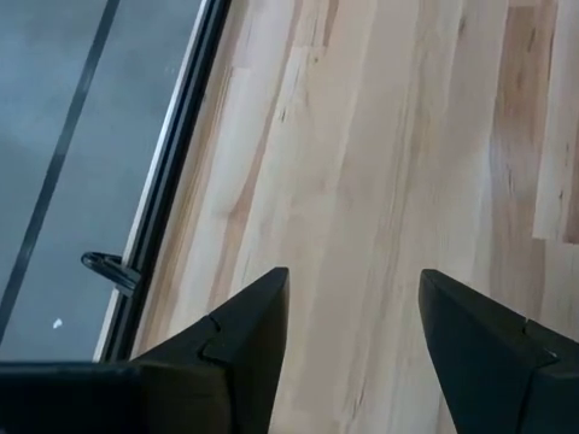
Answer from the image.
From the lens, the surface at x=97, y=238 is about 1716 millimeters away.
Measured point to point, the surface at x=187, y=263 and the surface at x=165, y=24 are 1800 millimeters apart.
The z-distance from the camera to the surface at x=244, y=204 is 410 millimeters.
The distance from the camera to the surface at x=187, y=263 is 417 millimeters.
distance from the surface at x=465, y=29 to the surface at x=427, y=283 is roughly 365 millimeters
